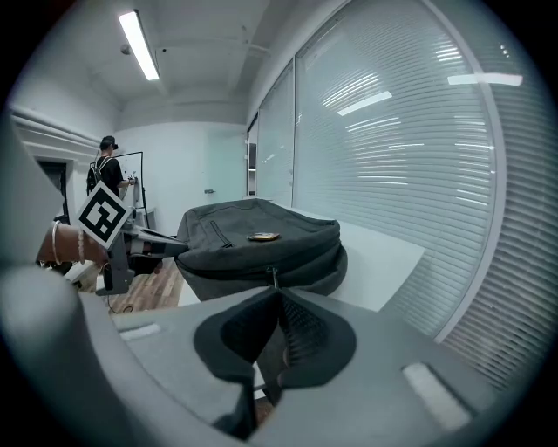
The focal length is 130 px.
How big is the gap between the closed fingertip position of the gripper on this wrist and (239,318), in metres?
0.048

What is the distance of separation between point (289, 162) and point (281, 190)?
0.289 m

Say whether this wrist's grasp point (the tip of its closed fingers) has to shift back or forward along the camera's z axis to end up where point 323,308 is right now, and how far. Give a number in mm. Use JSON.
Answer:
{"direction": "back", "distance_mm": 40}

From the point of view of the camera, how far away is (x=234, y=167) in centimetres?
270.5

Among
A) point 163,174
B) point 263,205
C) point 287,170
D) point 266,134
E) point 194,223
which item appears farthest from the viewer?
point 163,174

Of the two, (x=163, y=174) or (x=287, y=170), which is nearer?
(x=287, y=170)

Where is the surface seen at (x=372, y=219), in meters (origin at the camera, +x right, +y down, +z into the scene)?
(0.396, -0.018, 0.499)

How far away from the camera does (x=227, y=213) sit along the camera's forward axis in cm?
40.6

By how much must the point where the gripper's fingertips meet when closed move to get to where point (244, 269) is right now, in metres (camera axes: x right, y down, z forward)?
(-0.031, -0.005, 0.026)

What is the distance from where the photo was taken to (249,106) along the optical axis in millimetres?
2258

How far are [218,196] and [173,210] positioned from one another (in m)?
1.051

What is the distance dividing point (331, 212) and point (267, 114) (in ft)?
5.600

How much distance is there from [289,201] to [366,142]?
743 millimetres

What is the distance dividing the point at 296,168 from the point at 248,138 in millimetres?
2404

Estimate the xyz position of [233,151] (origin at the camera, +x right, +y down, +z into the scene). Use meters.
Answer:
(-1.046, -1.605, 2.622)

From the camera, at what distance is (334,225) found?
23.4cm

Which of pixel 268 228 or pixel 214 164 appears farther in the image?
pixel 214 164

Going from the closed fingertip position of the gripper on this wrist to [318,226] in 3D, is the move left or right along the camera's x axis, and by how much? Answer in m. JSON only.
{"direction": "right", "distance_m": 0.105}

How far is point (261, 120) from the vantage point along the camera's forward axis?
173.8 centimetres

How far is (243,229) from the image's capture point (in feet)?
1.152

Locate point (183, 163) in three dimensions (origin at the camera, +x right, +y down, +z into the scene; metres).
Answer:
(-2.025, -1.258, 2.254)

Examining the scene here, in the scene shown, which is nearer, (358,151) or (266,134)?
(358,151)

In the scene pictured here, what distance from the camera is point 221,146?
2.490m

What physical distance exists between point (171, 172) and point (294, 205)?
278.7cm

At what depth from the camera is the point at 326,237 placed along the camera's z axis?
187 millimetres

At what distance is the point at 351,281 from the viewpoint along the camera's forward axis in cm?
20.2

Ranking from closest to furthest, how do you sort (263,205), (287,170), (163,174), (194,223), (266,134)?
1. (194,223)
2. (263,205)
3. (287,170)
4. (266,134)
5. (163,174)
